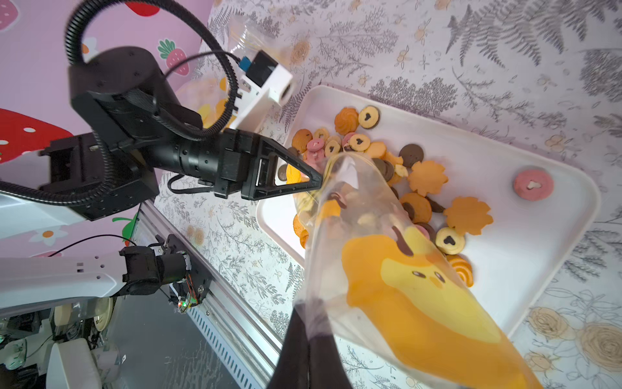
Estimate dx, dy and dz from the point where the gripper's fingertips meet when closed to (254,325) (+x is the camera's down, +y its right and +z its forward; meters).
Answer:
(0.193, -0.103, 0.326)

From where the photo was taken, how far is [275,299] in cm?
40.2

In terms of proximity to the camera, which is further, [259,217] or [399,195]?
[259,217]

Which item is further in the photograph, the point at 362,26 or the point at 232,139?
the point at 362,26

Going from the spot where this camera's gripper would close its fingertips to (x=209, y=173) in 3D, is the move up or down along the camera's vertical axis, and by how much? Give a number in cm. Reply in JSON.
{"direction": "up", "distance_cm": 6.7}

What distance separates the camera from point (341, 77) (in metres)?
0.38

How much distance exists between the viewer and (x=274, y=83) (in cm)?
27.6

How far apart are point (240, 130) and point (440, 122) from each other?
0.827 feet

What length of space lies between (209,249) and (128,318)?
42.9 centimetres

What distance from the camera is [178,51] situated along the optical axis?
640mm

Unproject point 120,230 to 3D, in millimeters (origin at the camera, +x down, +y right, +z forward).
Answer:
(120, -595, 696)

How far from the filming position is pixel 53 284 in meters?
0.33

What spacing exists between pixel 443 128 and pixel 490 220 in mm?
117

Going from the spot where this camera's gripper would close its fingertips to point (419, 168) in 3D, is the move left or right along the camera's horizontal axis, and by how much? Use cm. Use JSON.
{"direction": "right", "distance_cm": 14.6}

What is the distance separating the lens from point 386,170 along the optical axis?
29.6cm

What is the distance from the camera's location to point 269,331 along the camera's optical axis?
40.2 centimetres

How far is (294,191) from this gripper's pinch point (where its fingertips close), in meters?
0.17

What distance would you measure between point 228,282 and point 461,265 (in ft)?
1.39

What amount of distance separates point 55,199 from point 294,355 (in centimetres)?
24.9

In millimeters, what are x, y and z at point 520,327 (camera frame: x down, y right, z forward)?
(136, 228, 232)

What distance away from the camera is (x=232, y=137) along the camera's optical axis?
22.5 centimetres

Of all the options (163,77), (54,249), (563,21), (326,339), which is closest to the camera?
(326,339)

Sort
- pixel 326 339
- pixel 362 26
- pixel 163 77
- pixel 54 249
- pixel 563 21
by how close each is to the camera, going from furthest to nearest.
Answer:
pixel 54 249 > pixel 362 26 > pixel 563 21 > pixel 163 77 > pixel 326 339

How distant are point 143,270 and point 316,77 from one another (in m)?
0.48

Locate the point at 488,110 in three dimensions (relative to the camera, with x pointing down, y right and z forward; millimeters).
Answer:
(-91, 222, 265)

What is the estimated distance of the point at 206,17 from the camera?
2.075 ft

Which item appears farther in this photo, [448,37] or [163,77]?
[448,37]
